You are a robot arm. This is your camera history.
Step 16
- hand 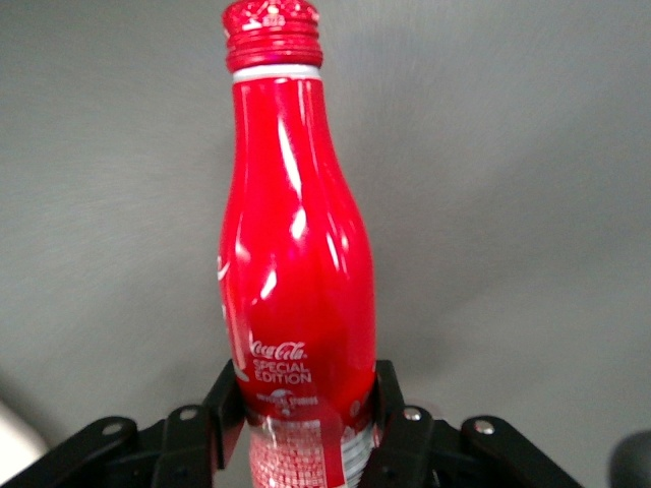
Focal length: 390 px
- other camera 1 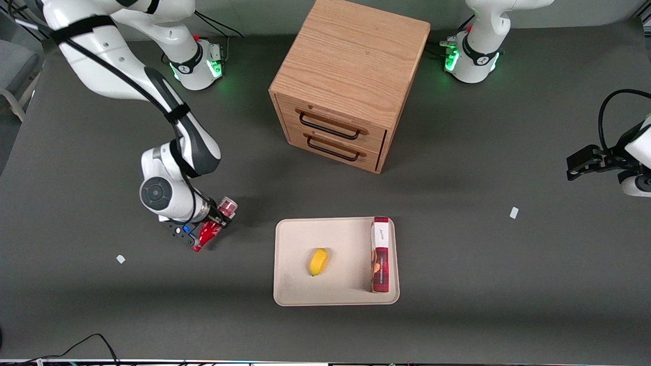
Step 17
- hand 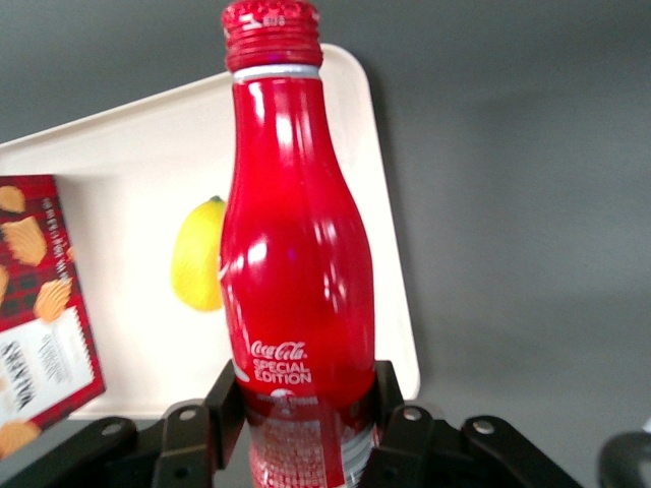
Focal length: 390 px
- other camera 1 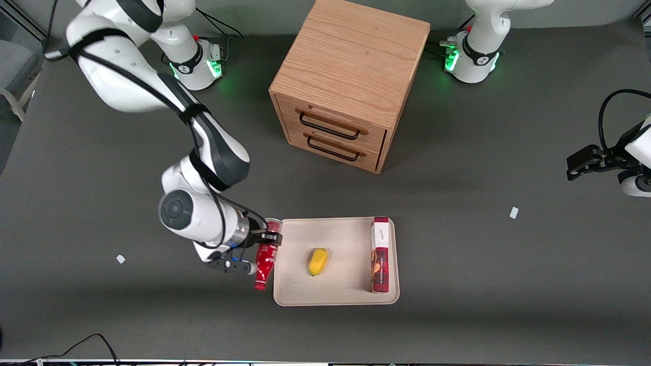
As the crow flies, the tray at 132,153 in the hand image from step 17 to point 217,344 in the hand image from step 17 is 0.17 m.
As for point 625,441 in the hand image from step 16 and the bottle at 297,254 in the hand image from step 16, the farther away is point 625,441 in the hand image from step 16.
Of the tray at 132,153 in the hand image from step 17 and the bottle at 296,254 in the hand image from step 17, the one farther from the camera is the tray.
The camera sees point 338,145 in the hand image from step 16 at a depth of 0.20 m.
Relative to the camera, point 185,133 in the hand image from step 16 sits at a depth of 0.19 m.
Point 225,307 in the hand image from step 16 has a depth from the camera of 0.12 m.
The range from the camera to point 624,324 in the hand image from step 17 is 0.25 m.
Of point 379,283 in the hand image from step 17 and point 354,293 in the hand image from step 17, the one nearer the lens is point 354,293 in the hand image from step 17.
